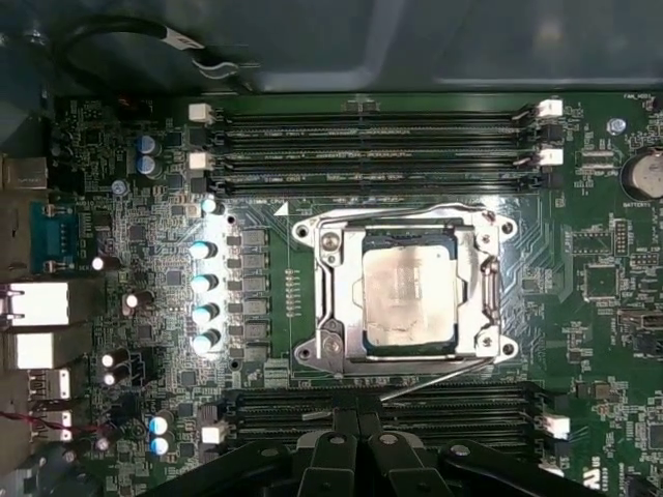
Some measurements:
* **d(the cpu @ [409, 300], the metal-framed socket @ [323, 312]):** 3.9 centimetres
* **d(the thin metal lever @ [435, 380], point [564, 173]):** 11.5 centimetres
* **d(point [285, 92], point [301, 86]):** 0.9 centimetres
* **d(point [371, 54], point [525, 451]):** 18.6 centimetres
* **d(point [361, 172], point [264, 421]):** 12.3 centimetres
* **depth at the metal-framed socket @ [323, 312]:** 18.6 centimetres
